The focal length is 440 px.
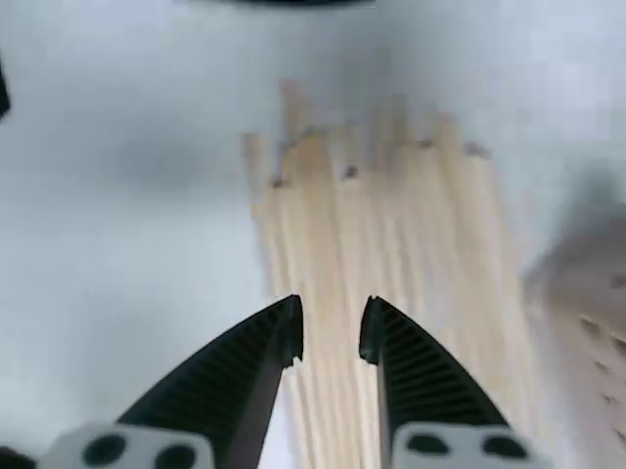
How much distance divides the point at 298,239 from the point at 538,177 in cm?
10.1

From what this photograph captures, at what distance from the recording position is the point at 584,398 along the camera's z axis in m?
0.184

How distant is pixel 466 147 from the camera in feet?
0.572

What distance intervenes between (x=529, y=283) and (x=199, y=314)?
13.7 cm

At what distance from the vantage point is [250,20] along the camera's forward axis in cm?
15.7

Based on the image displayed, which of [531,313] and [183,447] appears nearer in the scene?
[183,447]

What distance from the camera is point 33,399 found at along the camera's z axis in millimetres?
173

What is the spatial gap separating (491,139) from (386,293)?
0.244ft

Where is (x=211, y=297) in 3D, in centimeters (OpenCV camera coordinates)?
(-4.4, 2.5, 17.3)

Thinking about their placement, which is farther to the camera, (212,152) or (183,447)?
(212,152)

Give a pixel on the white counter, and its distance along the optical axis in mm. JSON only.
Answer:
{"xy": [127, 214], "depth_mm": 164}

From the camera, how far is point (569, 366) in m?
0.185

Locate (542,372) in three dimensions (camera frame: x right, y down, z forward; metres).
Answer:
(0.096, 0.061, 0.195)

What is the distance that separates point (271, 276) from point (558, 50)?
0.470 feet

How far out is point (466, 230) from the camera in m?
0.180

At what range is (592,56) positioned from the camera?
6.90 inches

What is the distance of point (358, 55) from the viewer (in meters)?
0.164

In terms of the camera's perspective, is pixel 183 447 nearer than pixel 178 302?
Yes
